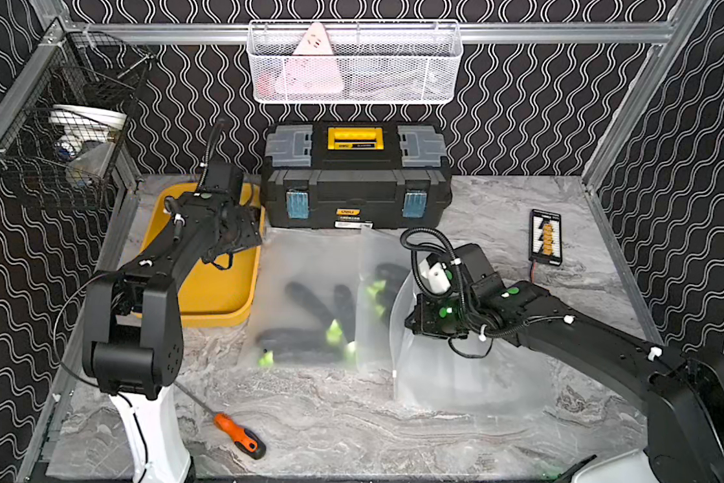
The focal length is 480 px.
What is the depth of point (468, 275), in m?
0.690
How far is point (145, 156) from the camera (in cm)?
122.9
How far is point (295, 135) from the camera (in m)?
1.058
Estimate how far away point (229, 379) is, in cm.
90.4
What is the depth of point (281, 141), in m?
1.055
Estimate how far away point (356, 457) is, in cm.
82.2
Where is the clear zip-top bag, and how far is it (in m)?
(303, 314), 0.975 m
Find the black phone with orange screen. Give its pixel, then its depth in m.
(544, 226), 1.109 m
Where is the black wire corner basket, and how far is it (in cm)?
(64, 128), 90.3 cm
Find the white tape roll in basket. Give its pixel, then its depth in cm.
(77, 123), 80.8 cm
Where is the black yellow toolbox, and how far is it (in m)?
(339, 177), 0.999 m
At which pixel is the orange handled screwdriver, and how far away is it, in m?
(244, 439), 0.808 m
